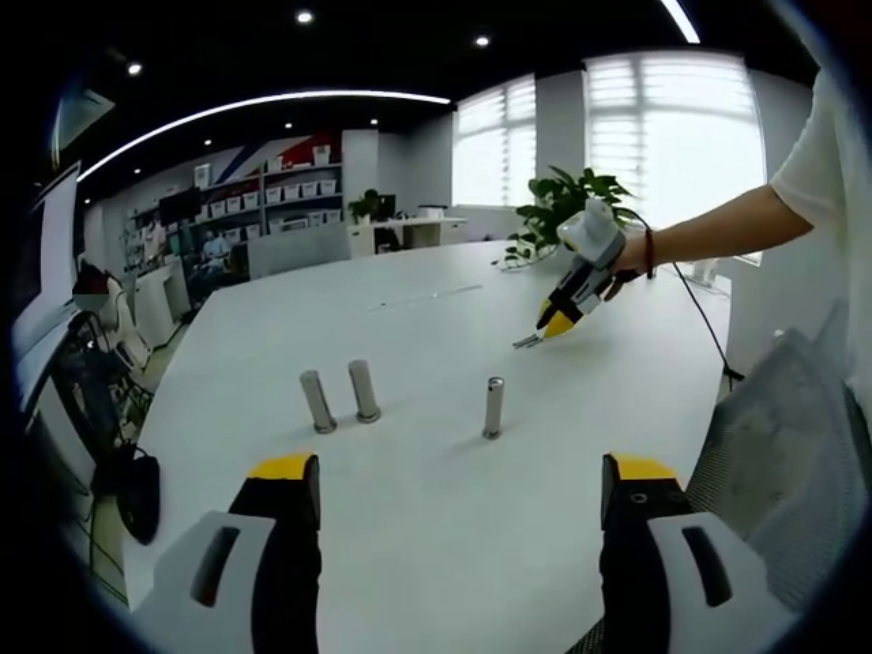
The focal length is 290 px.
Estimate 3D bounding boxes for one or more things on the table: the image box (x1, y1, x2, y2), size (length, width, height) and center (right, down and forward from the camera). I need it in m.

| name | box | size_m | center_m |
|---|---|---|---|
| silver metal cylinder | [482, 376, 504, 440] | [0.014, 0.009, 0.062] | [0.051, 0.076, 0.249] |

